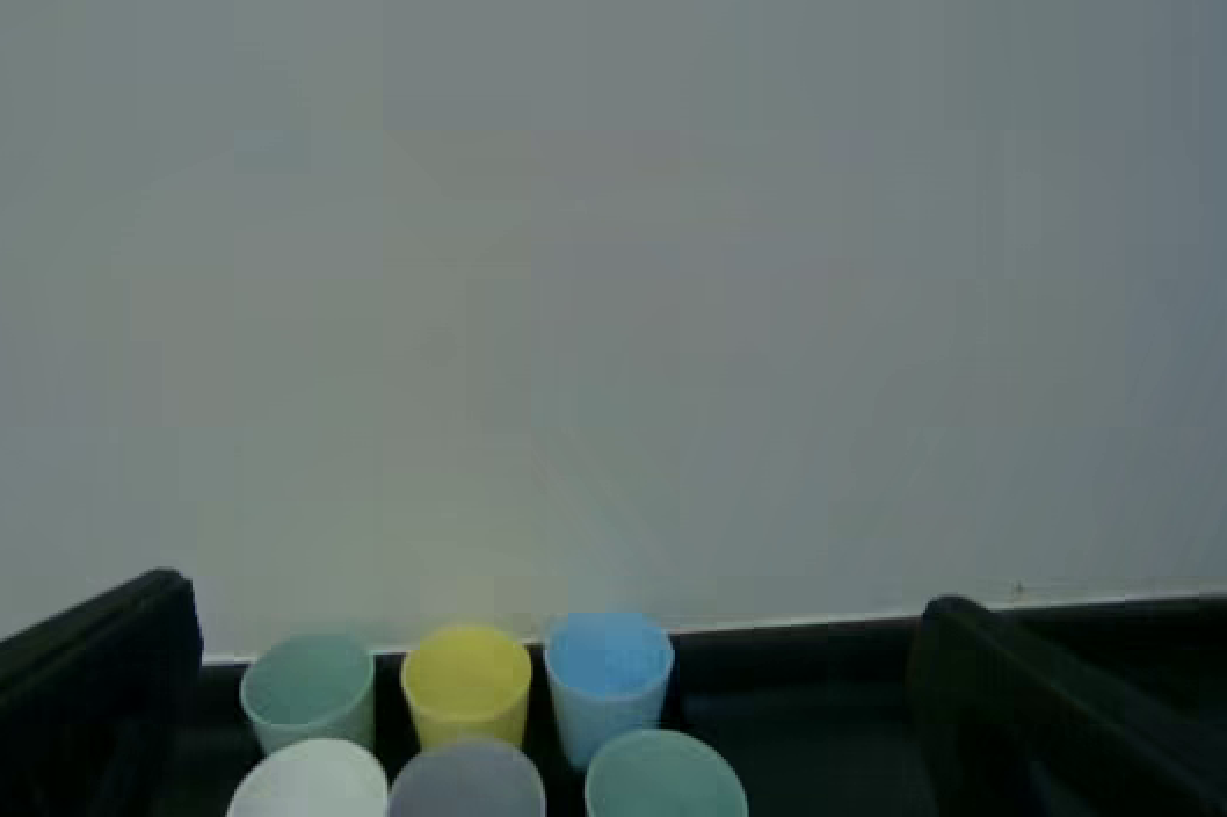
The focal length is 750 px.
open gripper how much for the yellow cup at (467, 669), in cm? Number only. 7.0
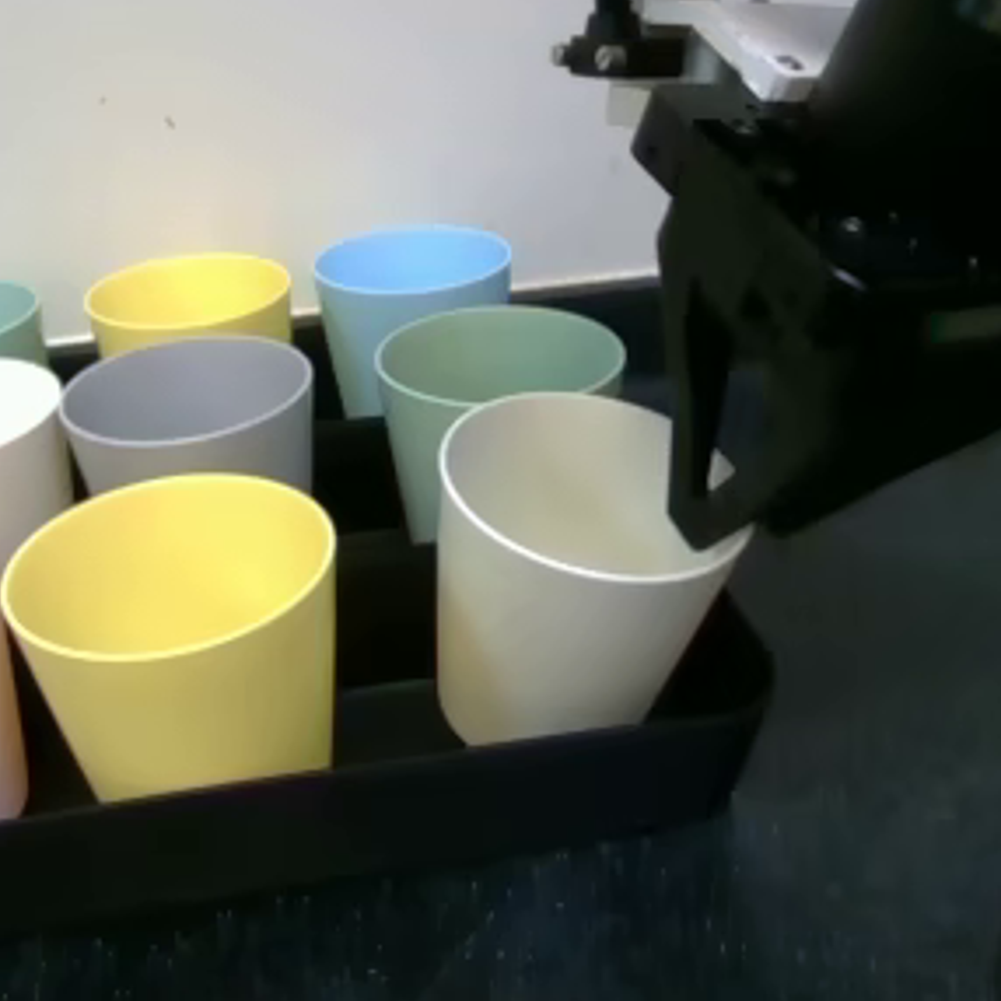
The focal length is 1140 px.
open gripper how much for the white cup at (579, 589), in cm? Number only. 6.7
